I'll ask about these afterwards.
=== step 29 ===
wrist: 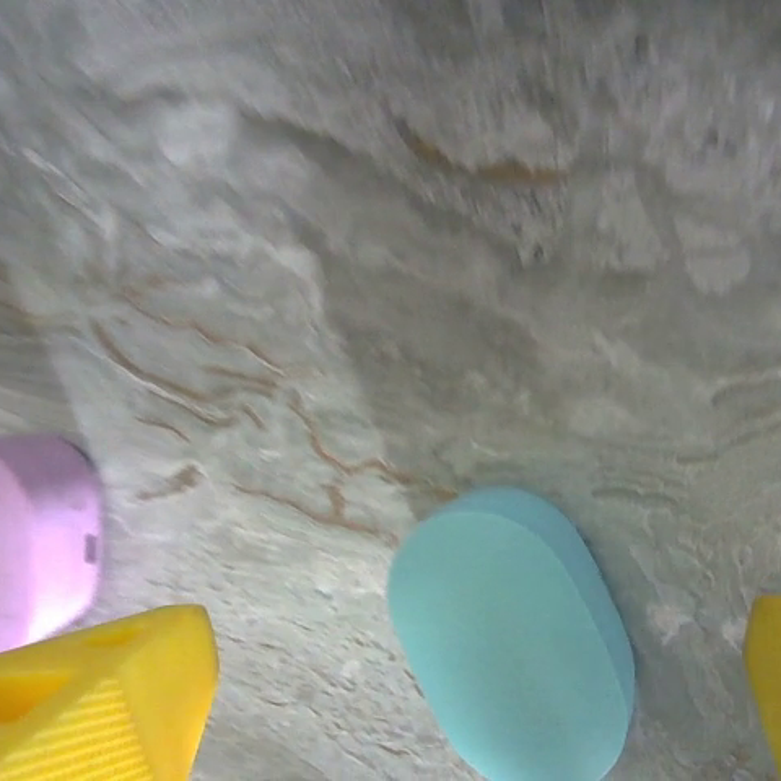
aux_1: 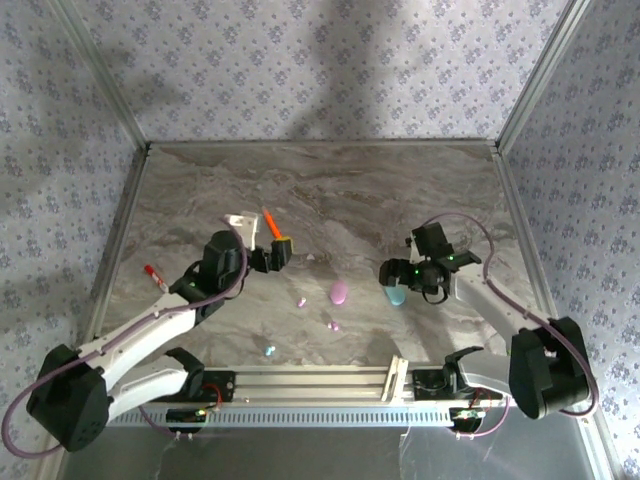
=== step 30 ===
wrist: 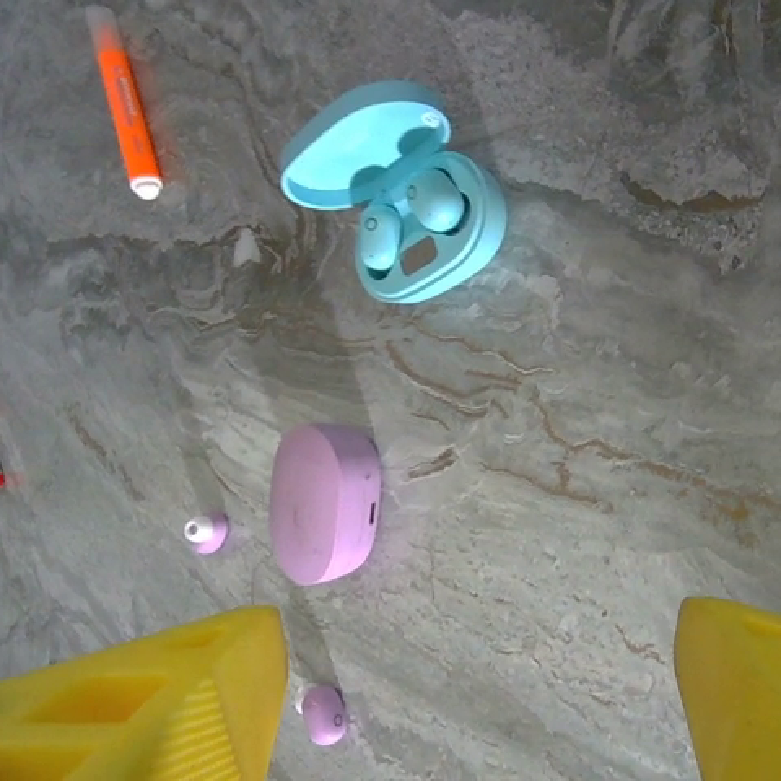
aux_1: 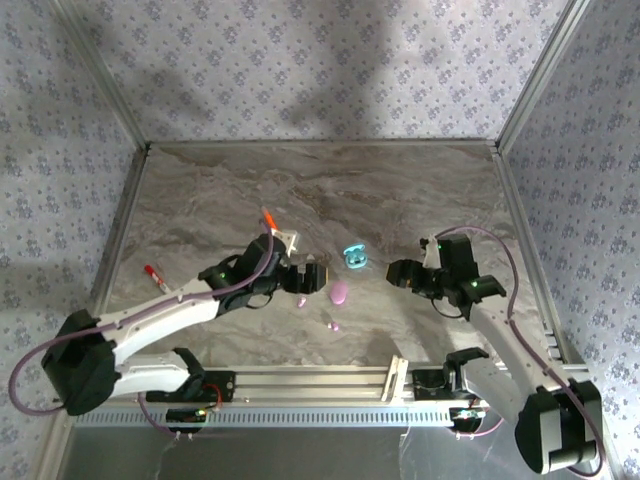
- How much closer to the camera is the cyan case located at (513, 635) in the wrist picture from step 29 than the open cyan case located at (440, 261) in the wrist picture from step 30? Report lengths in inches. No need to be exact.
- 3 inches
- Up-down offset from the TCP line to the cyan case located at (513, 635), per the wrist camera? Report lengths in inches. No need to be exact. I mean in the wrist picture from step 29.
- down 1 inch
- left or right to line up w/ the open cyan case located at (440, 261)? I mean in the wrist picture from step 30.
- left
